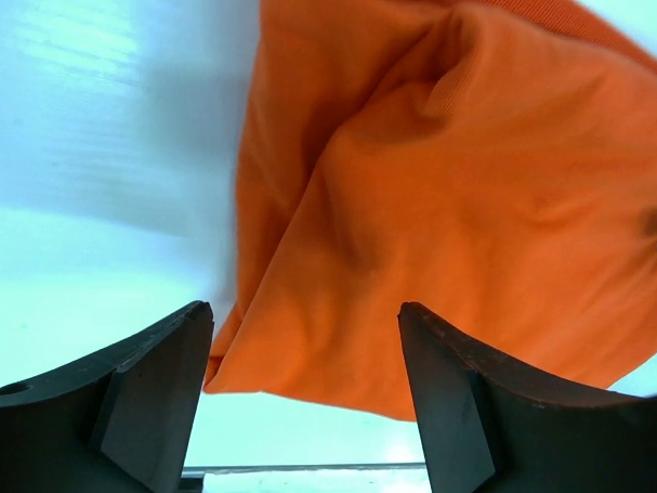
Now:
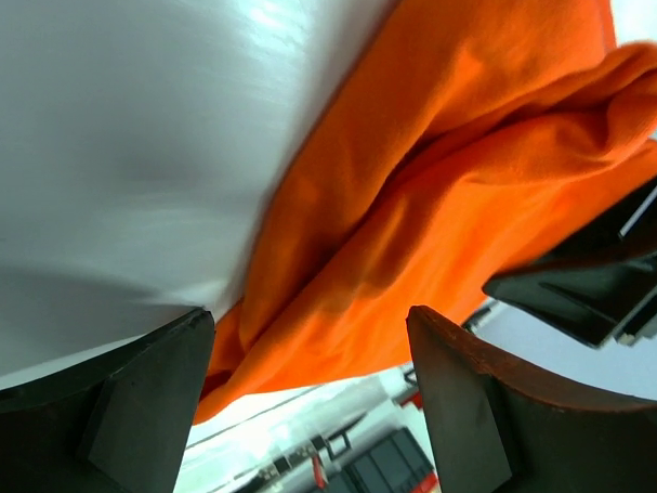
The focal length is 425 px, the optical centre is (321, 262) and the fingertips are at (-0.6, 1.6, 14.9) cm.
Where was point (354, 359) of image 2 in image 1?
[372, 387]
